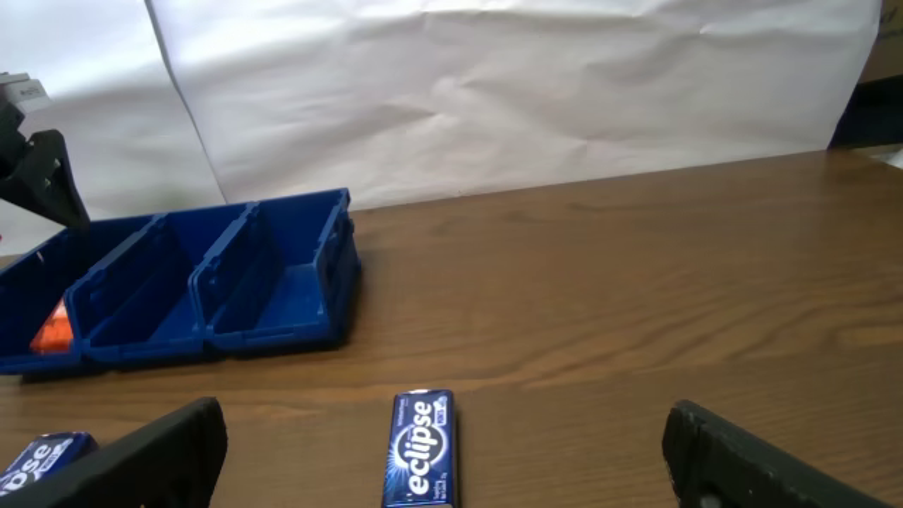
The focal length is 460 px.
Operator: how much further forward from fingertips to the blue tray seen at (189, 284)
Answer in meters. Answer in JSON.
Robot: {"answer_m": 0.222}
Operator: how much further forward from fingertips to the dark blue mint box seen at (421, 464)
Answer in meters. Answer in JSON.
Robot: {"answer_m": 0.098}
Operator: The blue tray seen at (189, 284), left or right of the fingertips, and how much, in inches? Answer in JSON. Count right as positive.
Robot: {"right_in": -7.9}
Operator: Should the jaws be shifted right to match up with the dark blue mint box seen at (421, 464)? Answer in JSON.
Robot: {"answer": false}
